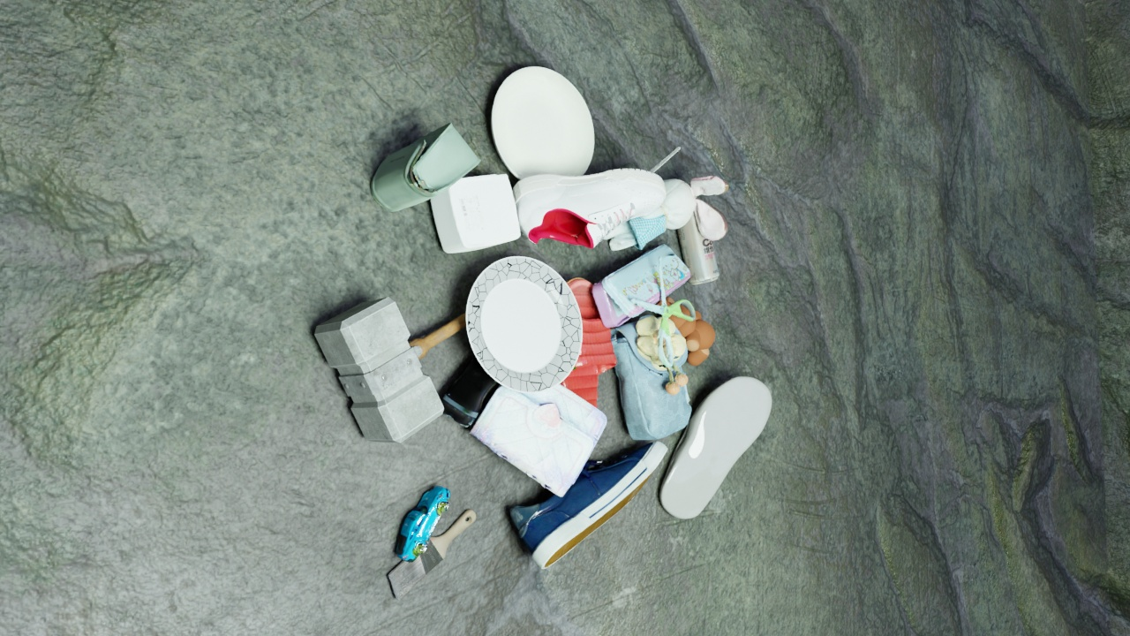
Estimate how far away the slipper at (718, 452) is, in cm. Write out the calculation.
Edge pixels: (761, 381), (665, 511)
True size parallel to the image plane ~ 27.2 cm
Size in pixels = sqrt((761 - 665)**2 + (511 - 381)**2) = 162 px
Focal length ~ 810 px
Depth = focal length * true size / size in pixels = 810 * 27.2 / 162 = 136.0 cm
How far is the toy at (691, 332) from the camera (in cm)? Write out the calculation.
Edge pixels: (677, 301), (702, 363)
True size parallel to the image plane ~ 11.1 cm
Size in pixels = sqrt((702 - 677)**2 + (363 - 301)**2) = 67 px
Depth = focal length * true size / size in pixels = 810 * 11.1 / 67 = 134.2 cm
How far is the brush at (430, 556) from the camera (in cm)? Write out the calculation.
Edge pixels: (391, 589), (473, 511)
True size parallel to the image plane ~ 15.2 cm
Size in pixels = sqrt((473 - 391)**2 + (589 - 511)**2) = 113 px
Depth = focal length * true size / size in pixels = 810 * 15.2 / 113 = 109.0 cm
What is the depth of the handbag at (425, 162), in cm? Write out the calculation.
Edge pixels: (374, 198), (465, 140)
True size parallel to the image plane ~ 13.7 cm
Size in pixels = sqrt((465 - 374)**2 + (198 - 140)**2) = 108 px
Depth = focal length * true size / size in pixels = 810 * 13.7 / 108 = 102.8 cm
